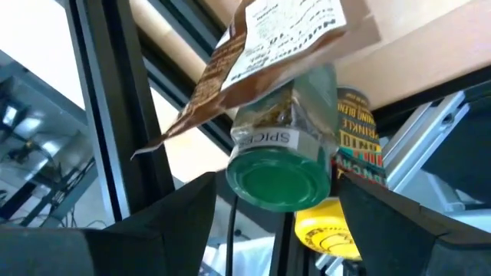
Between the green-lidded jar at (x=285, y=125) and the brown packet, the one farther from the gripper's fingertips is the brown packet.
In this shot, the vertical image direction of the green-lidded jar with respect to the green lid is up.
